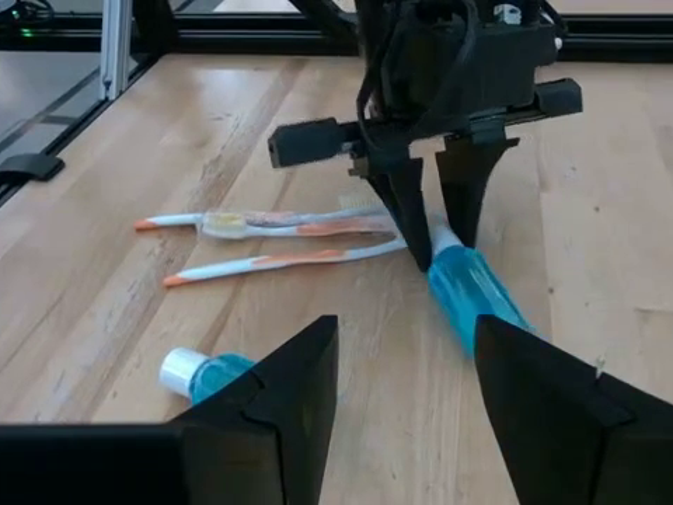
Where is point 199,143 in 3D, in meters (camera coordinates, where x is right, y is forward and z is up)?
(-0.122, 0.413, 0.097)

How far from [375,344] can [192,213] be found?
0.172 metres

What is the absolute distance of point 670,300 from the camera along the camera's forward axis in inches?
9.76

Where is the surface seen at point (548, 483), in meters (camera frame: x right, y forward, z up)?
(0.034, 0.070, -0.037)

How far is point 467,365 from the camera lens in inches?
9.34

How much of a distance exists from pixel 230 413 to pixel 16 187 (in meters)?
0.432

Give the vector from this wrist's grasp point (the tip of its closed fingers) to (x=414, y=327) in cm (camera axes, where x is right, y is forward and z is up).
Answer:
(2.8, 14.9, -2.4)

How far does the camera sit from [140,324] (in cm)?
28.2

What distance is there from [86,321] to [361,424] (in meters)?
0.184

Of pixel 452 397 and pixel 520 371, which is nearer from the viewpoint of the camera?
pixel 520 371

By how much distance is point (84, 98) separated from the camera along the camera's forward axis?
496mm

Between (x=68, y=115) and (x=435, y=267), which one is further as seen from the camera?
(x=68, y=115)

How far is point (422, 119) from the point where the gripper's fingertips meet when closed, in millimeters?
145

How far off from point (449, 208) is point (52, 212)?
0.307 meters

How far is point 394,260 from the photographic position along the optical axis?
293 mm

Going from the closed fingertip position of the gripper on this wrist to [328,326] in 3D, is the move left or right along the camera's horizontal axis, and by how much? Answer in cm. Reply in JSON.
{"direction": "left", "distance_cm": 1.9}

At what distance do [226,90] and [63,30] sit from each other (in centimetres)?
28.6

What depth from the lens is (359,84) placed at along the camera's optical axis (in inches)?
17.98

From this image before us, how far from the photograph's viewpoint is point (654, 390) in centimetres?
21.5

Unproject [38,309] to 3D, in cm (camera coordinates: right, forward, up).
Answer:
(-19.1, 30.0, -3.7)

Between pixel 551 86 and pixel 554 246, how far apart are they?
99mm

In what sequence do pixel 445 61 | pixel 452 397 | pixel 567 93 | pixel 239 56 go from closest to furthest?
pixel 445 61 → pixel 452 397 → pixel 567 93 → pixel 239 56

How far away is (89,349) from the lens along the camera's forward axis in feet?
0.897

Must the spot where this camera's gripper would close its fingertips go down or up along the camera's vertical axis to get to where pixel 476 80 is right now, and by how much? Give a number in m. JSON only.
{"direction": "up", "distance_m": 0.097}

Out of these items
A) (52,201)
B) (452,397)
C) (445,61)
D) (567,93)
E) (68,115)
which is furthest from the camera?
(68,115)

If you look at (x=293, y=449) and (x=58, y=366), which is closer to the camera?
(x=293, y=449)

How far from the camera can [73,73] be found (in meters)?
0.585
